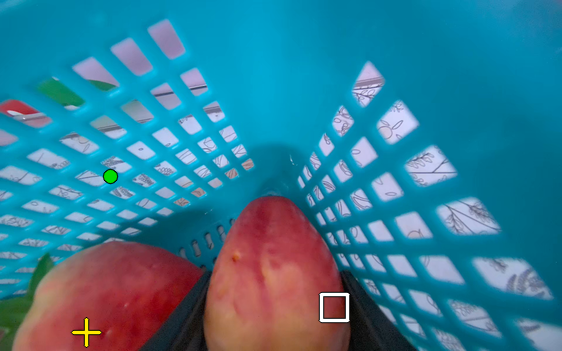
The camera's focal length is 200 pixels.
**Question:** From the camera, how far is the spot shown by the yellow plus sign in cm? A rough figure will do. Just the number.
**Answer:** 7

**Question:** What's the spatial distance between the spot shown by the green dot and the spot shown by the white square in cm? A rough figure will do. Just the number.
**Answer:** 10

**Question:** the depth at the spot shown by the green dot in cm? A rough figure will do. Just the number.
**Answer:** 8

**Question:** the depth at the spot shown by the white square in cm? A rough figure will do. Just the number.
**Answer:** 7

